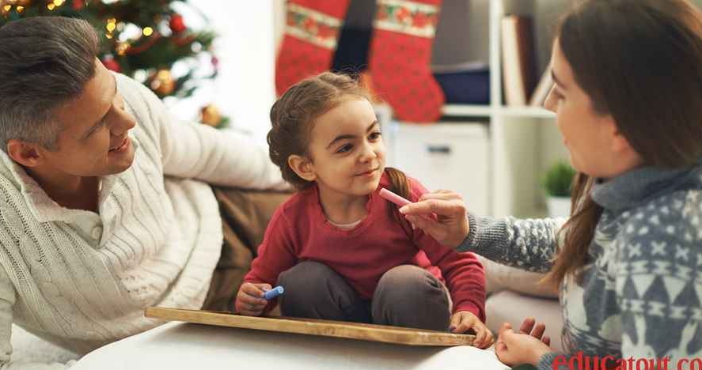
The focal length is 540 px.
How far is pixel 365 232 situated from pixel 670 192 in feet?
1.50

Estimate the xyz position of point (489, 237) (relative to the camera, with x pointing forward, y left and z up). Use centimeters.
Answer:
(80, -20, -8)

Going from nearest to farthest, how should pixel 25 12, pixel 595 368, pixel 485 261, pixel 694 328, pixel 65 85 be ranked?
pixel 694 328, pixel 595 368, pixel 65 85, pixel 485 261, pixel 25 12

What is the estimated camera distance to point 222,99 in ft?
8.28

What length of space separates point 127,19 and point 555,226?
136 cm

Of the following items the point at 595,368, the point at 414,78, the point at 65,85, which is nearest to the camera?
the point at 595,368

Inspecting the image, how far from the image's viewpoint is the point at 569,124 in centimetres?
59

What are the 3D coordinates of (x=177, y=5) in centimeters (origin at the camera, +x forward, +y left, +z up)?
(214, 68, 71)

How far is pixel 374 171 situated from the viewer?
0.85m

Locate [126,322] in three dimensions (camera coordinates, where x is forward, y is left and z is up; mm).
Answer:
(993, 410, -251)

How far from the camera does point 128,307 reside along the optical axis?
994 mm

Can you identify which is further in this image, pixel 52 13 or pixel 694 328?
pixel 52 13

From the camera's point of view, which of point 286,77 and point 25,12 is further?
point 286,77

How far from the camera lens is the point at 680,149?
544 mm

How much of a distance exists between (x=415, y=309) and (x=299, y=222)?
26 centimetres

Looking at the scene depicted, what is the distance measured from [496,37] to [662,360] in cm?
170

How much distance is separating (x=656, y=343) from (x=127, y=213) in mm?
856

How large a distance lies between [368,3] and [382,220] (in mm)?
1864

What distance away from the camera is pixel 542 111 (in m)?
2.05

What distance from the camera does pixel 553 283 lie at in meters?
0.71

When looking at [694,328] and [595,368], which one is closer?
[694,328]

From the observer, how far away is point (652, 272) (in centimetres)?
53

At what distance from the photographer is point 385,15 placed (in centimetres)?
217
